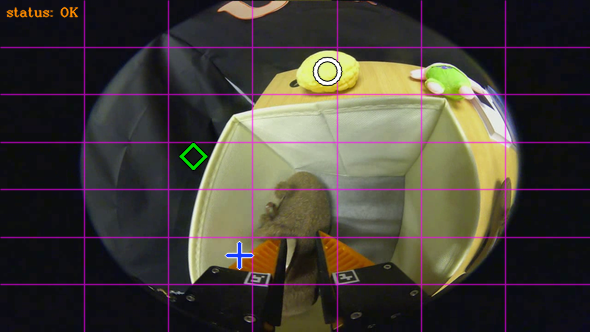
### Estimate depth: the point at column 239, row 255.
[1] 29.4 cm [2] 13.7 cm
[2]

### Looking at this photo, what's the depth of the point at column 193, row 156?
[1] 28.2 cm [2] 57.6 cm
[2]

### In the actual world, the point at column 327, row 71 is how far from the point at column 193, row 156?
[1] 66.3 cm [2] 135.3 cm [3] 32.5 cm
[1]

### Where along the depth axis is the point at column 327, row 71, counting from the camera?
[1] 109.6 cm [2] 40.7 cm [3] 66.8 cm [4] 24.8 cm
[4]

